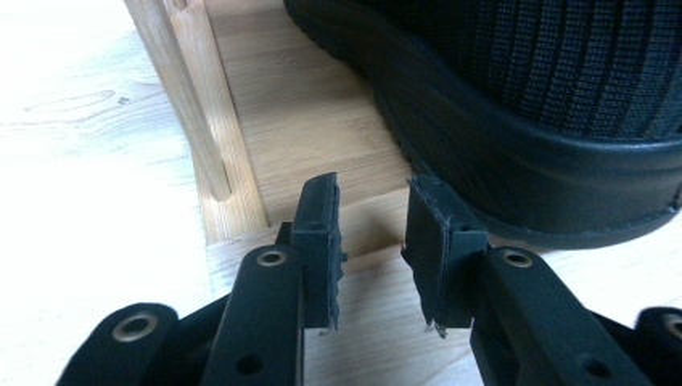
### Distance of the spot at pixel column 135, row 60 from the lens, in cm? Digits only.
17.9

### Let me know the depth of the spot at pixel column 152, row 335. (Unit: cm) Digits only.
5.6

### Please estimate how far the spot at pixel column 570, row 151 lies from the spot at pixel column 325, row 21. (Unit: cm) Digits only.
13.2

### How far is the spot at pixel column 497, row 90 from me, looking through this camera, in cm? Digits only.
9.0

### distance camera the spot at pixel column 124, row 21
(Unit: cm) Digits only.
19.9

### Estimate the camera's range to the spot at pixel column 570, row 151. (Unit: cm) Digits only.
8.1

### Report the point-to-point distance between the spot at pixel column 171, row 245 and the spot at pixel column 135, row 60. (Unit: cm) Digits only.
11.5

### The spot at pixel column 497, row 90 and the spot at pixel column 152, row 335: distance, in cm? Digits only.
9.3

